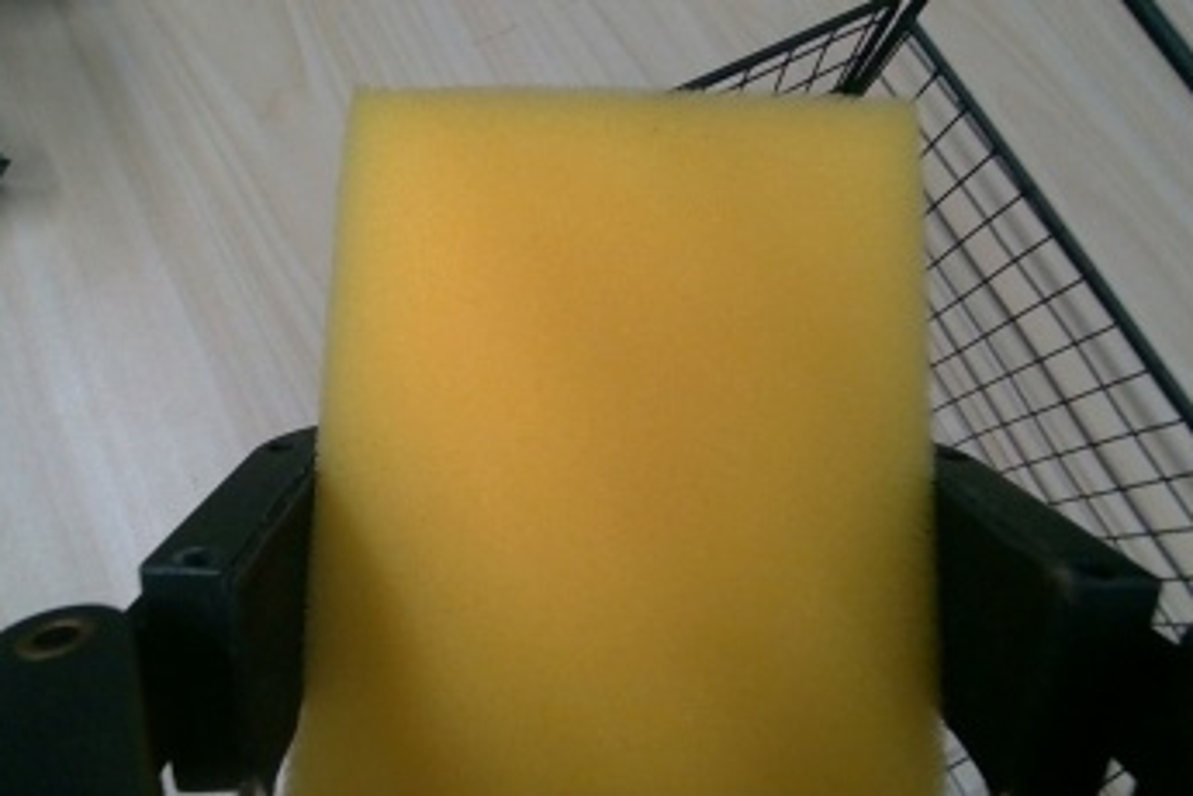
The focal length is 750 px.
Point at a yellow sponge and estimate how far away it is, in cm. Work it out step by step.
Location: (617, 648)
Opposite edges: (319, 462), (928, 462)
Size in pixels = 928 - 319 = 609 px
True size ≈ 6.7 cm
Depth = focal length · true size / size in pixels = 750 · 6.7 / 609 = 8.3 cm
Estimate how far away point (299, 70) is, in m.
0.266
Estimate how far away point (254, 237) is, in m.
0.250
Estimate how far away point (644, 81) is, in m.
0.270
